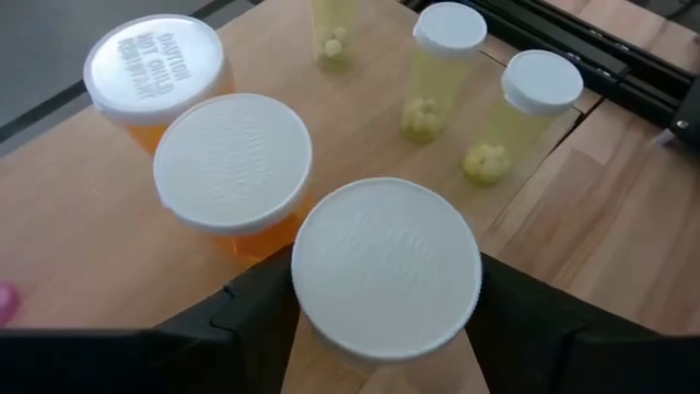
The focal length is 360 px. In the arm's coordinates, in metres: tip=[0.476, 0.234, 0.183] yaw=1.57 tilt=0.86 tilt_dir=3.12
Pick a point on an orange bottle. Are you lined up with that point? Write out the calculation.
Orange bottle: at (385, 268)
Where the gripper would land, going straight down: (385, 262)
Error right in the image ≈ -0.003 m
Error up in the image ≈ -0.010 m
Image right, in the arm's axes = (cos(yaw), sin(yaw)) = (cos(1.57), sin(1.57)) = (0.001, 1.000)
Image up, in the arm's axes = (-sin(yaw), cos(yaw)) = (-1.000, 0.001)
Move = error right × image right + error up × image up = -0.003 × (0.001, 1.000) + (-0.010) × (-1.000, 0.001) = (0.010, -0.003) m
Goal = tip + move = (0.476, 0.234) + (0.010, -0.003) = (0.486, 0.231) m
Distance to move = √(0.010² + (-0.003)²) = 0.010 m
Lined up (within 0.02 m)? 0.010 < 0.02, so yes
